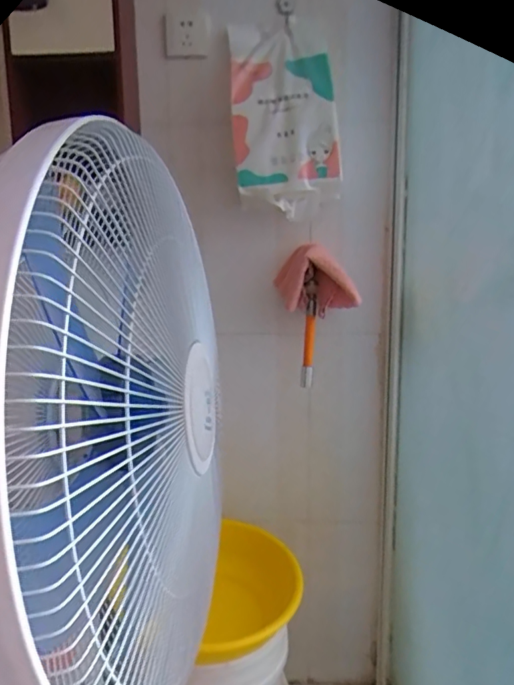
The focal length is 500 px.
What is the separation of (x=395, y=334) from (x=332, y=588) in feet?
2.016

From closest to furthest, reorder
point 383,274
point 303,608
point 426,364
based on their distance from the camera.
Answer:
point 426,364 → point 383,274 → point 303,608

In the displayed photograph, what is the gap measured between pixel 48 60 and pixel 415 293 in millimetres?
847

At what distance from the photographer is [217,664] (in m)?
0.823

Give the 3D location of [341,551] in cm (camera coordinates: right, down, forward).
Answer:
(19.1, 47.4, 113.9)

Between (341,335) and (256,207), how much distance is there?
0.378m

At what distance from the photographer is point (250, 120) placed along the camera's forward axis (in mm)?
1006

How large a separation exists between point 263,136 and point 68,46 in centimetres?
49.4

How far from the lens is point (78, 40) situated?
107.4 cm

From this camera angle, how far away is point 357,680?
1.228m

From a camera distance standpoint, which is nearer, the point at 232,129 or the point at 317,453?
the point at 232,129

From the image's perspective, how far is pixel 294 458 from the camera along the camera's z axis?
1.183 m

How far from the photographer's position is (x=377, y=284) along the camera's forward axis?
3.703 feet

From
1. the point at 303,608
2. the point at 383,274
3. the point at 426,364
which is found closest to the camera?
the point at 426,364

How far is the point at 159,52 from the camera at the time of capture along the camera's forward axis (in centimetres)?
106.5

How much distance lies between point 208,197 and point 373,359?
1.677 ft

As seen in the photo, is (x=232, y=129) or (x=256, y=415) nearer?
(x=232, y=129)

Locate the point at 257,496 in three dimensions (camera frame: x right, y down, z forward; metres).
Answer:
(0.001, 0.376, 1.227)

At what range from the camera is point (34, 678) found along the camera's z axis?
0.210 metres

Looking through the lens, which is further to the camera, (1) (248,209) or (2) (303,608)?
(2) (303,608)

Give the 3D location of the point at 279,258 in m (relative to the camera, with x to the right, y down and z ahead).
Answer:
(0.047, -0.172, 1.029)

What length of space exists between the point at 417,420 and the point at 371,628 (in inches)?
21.08

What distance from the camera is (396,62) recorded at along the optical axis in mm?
1080
